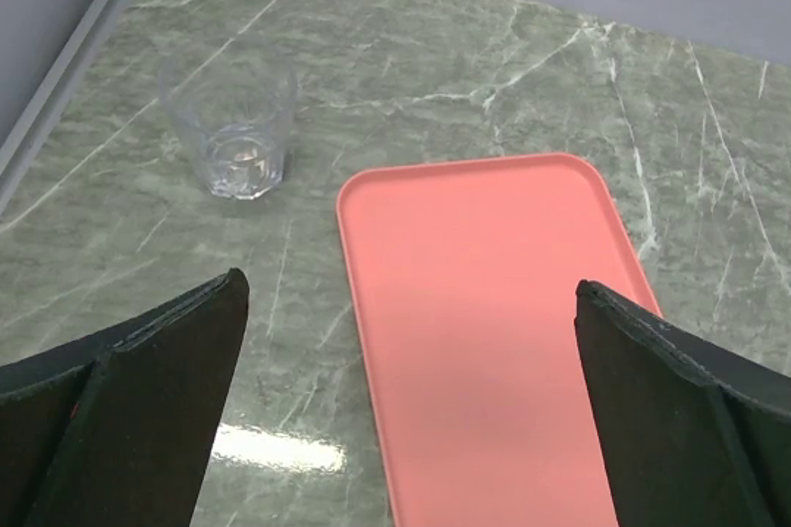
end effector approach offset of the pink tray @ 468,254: 17.3 cm.
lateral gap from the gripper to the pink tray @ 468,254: 3.1 cm right.
